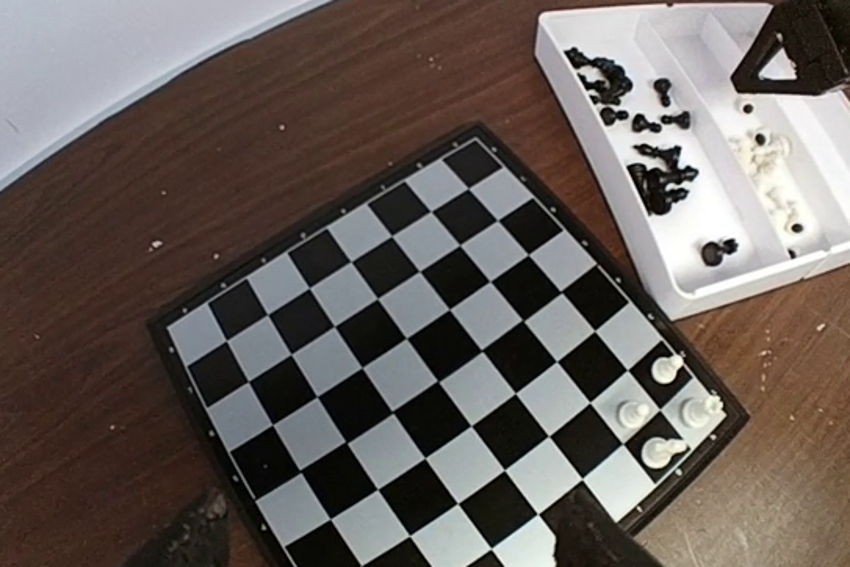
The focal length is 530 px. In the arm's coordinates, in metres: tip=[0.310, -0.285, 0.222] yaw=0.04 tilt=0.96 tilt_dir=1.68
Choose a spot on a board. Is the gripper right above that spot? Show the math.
Board: at (407, 375)
Going straight down, the gripper lands at: (427, 527)
Offset right in the image: about -0.011 m
Offset up in the image: about 0.087 m
Image right, in the arm's axes = (cos(yaw), sin(yaw)) = (cos(0.04), sin(0.04)) = (0.999, 0.040)
Image up, in the arm's axes = (-sin(yaw), cos(yaw)) = (-0.040, 0.999)
Move = offset right * image right + offset up * image up = -0.011 * (0.999, 0.040) + 0.087 * (-0.040, 0.999) = (-0.014, 0.086) m
New position = tip + move = (0.310, -0.285) + (-0.014, 0.086) = (0.296, -0.199) m
Distance to move = sqrt((-0.014)^2 + 0.086^2) = 0.087 m
Lined up (within 0.02 m)? 0.087 >= 0.02, so no
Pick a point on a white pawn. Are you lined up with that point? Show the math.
White pawn: at (658, 451)
Going straight down, the gripper lands at: (427, 527)
Offset right in the image: about 0.131 m
Offset up in the image: about 0.031 m
Image right, in the arm's axes = (cos(yaw), sin(yaw)) = (cos(0.04), sin(0.04)) = (0.999, 0.040)
Image up, in the arm's axes = (-sin(yaw), cos(yaw)) = (-0.040, 0.999)
Move = offset right * image right + offset up * image up = 0.131 * (0.999, 0.040) + 0.031 * (-0.040, 0.999) = (0.130, 0.036) m
New position = tip + move = (0.310, -0.285) + (0.130, 0.036) = (0.440, -0.249) m
Distance to move = sqrt(0.130^2 + 0.036^2) = 0.135 m
Lined up (within 0.02 m)? 0.135 >= 0.02, so no
